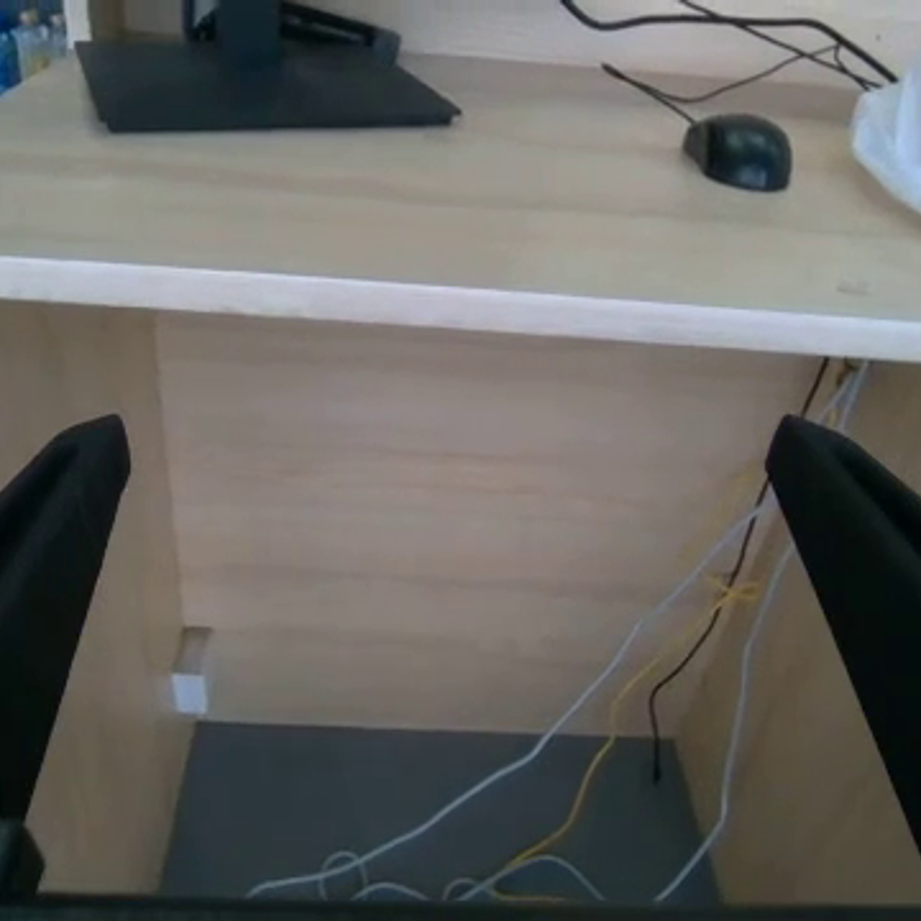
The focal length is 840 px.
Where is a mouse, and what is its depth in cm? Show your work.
Pixel: (738, 144)
Edges: (689, 153), (791, 153)
Size in pixels = 791 − 689 = 102 px
Physical size ≈ 5.8 cm
Depth = focal length × physical size ÷ size in pixels = 840 × 5.8 ÷ 102 = 47.8 cm
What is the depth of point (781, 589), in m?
0.997
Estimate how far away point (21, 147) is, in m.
0.458
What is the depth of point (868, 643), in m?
0.106
